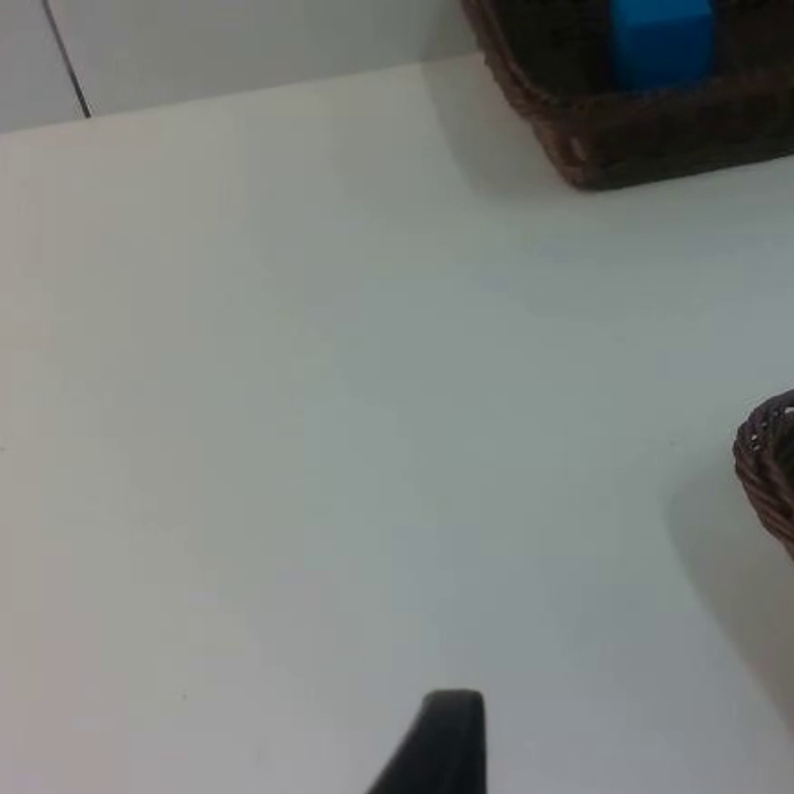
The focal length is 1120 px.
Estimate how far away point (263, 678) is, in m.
0.45
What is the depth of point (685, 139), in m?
0.62
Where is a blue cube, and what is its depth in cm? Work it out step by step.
Pixel: (661, 37)
Edges: (612, 44), (712, 44)
Apparent size = 712 - 612 = 100 px
True size ≈ 5.7 cm
Depth = focal length · true size / apparent size = 1120 · 5.7 / 100 = 63.8 cm
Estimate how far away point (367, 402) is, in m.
0.55
